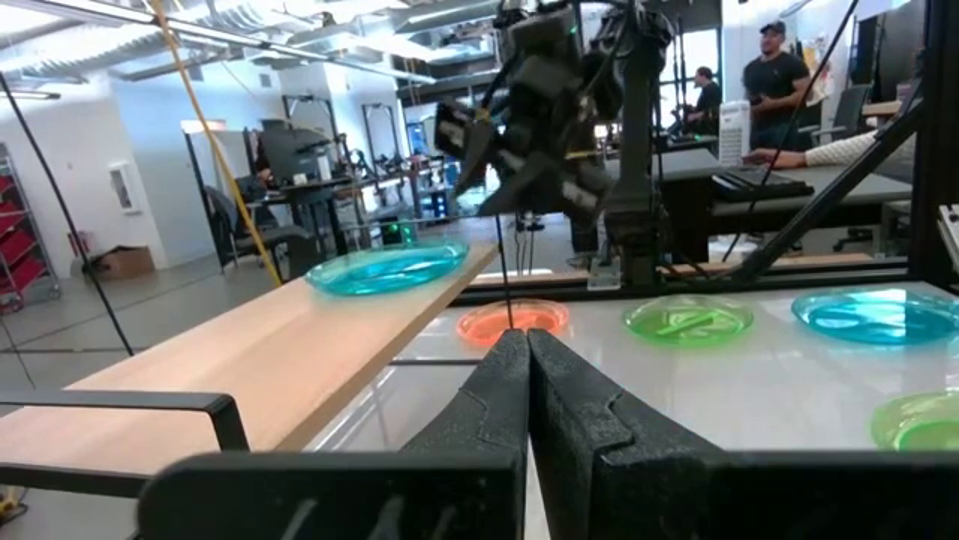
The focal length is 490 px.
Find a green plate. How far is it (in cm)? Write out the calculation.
Pixel: (687, 321)
Endpoints: (624, 321), (752, 321)
Size in the image = 752 - 624 = 128 px
True size ≈ 14.9 cm
Depth = focal length * true size / size in the image = 490 * 14.9 / 128 = 57.0 cm
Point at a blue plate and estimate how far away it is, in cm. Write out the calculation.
Pixel: (391, 269)
Endpoints: (308, 280), (462, 259)
Size in the image = sqrt((462 - 308)^2 + (280 - 259)^2) = 155 px
True size ≈ 15.6 cm
Depth = focal length * true size / size in the image = 490 * 15.6 / 155 = 49.3 cm
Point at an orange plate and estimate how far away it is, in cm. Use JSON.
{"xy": [537, 314], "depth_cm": 70.8}
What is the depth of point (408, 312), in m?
0.363
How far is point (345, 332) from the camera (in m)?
0.340
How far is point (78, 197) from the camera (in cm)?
517.3
